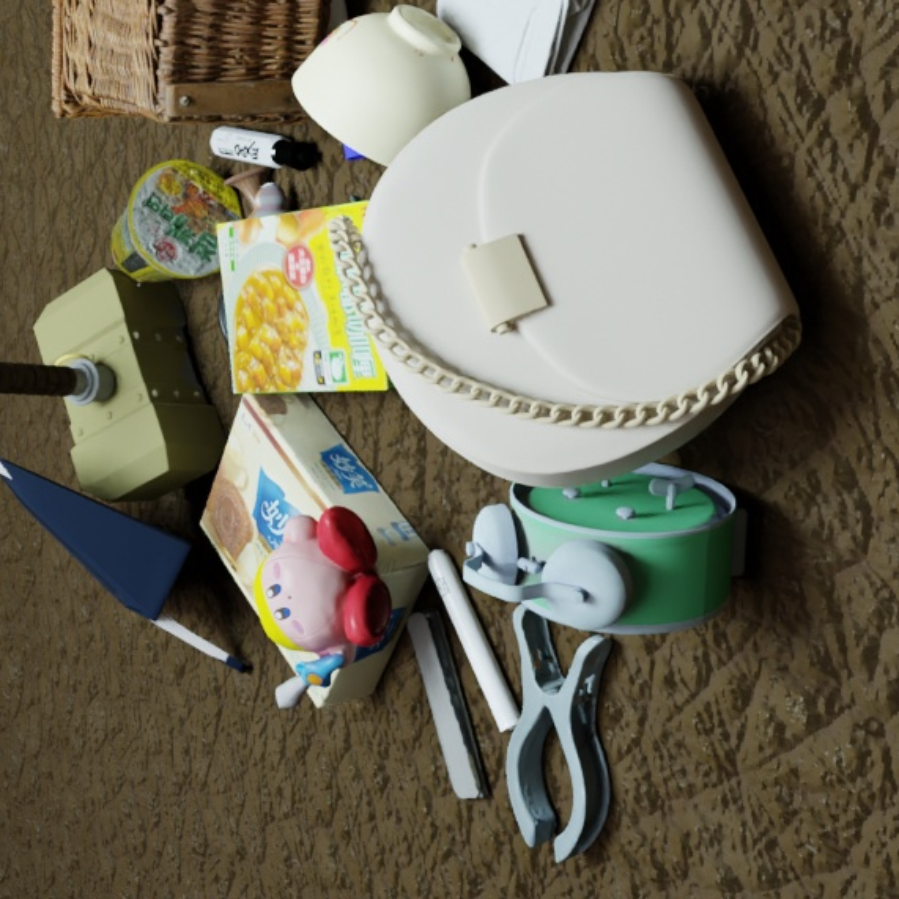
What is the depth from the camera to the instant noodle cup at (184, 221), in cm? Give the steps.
Edge pixels: (119, 218), (242, 218)
Physical size across the view ≈ 10.4 cm
Size in the image = 242 - 119 = 123 px
Focal length ≈ 1440 px
Depth = focal length × physical size / size in the image = 1440 × 10.4 / 123 = 121.8 cm
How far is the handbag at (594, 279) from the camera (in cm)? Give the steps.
Edge pixels: (471, 100), (654, 462)
Physical size across the view ≈ 21.9 cm
Size in the image = √((654 - 471)² + (462 - 100)²) = 406 px
Depth = focal length × physical size / size in the image = 1440 × 21.9 / 406 = 77.7 cm
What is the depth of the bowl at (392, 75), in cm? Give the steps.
Edge pixels: (319, 126), (446, 23)
Physical size across the view ≈ 10.5 cm
Size in the image = √((446 - 319)² + (126 - 23)²) = 164 px
Depth = focal length × physical size / size in the image = 1440 × 10.5 / 164 = 92.2 cm
